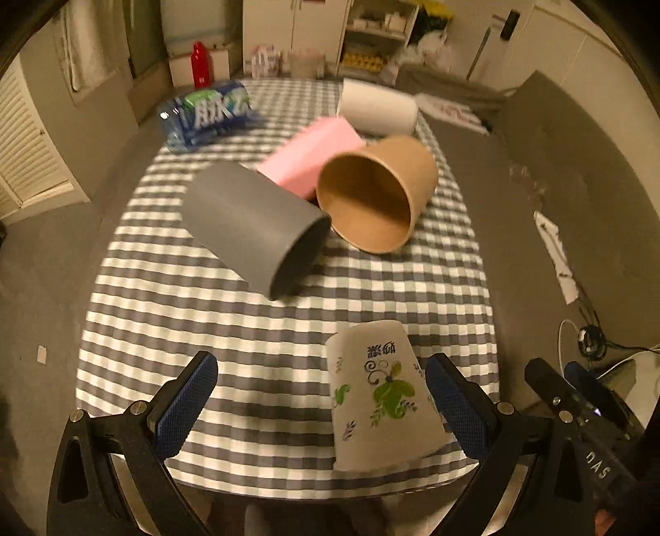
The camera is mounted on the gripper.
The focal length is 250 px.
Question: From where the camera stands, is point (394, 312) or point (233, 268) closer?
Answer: point (233, 268)

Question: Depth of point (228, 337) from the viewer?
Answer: 176 mm

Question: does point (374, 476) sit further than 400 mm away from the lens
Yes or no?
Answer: no

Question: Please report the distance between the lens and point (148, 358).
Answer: 159 mm

